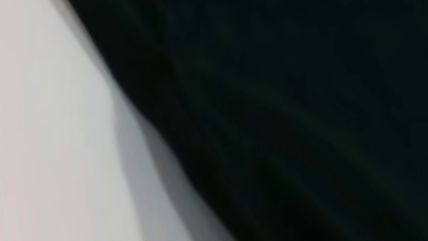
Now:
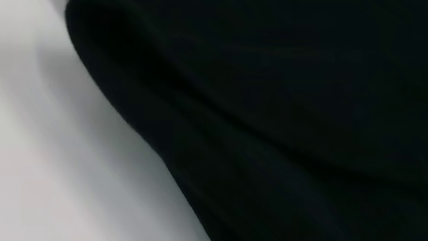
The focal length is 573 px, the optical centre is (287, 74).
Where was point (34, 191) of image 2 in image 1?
[24, 59]
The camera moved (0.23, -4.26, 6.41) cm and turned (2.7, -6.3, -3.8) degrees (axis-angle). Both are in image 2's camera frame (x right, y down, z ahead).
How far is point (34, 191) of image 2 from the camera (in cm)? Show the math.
Same point in image 1: (24, 59)
Lens distortion: small
Corrected for the turn = (24, 59) rotated by (-2.7, 6.3, 3.8) degrees = (98, 71)
Shift in y = 71 − 191 = -120 px
Pixels from centre = 71 − 74 = -3 px
Depth = (focal length × move down − pixels from centre × move ahead) / shift = (573 × (-4.26) − (-3) × 6.41) / (-120) = (-2440.98 − (-19.23)) / (-120) = -2421.75 / (-120) = 20.2 cm
